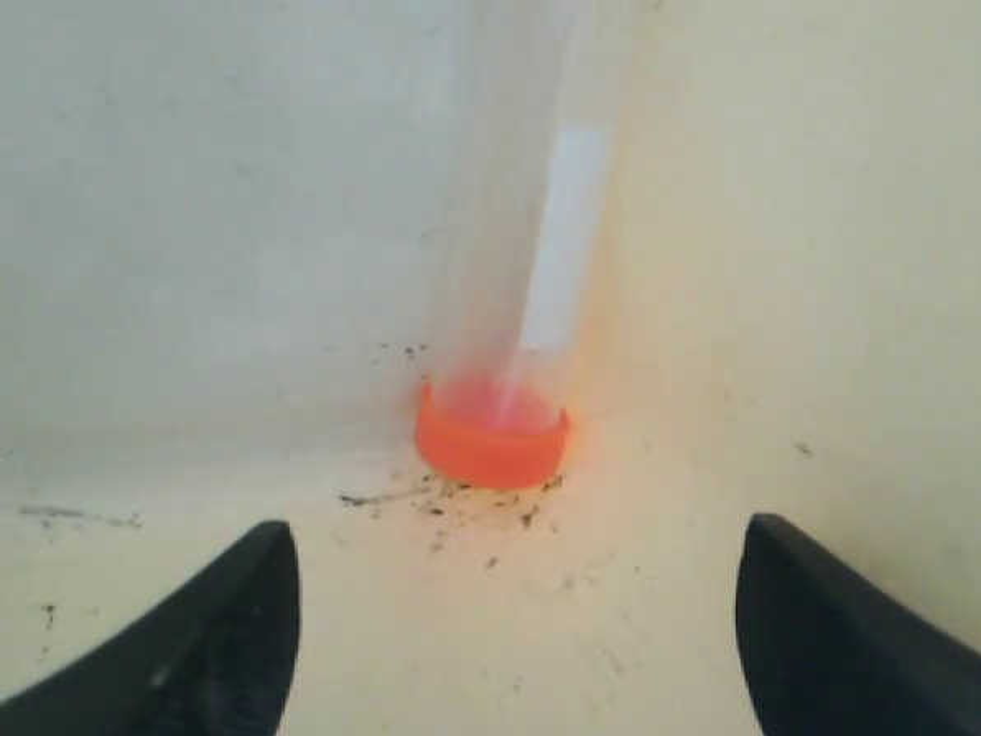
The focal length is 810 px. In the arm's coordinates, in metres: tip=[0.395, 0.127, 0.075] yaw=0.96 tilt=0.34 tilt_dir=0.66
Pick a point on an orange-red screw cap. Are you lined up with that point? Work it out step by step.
Orange-red screw cap: pixel (488, 437)
Spot straight below the gripper: (413, 359)
Gap right in the picture ≈ 0.018 m
Gap up in the picture ≈ -0.022 m
Picture right, in the arm's axes = (cos(yaw), sin(yaw)) = (cos(0.96), sin(0.96)) = (0.574, 0.819)
Picture up, in the arm's axes = (-sin(yaw), cos(yaw)) = (-0.819, 0.574)
Move = gap right × picture right + gap up × picture up = 0.018 × (0.574, 0.819) + (-0.022) × (-0.819, 0.574) = (0.028, 0.002) m
Goal = tip + move = (0.395, 0.127) + (0.028, 0.002) = (0.423, 0.129) m
Length of the move = √(0.028² + 0.002²) = 0.028 m
Lined up (within 0.02 m)? 0.028 ≥ 0.02, so no
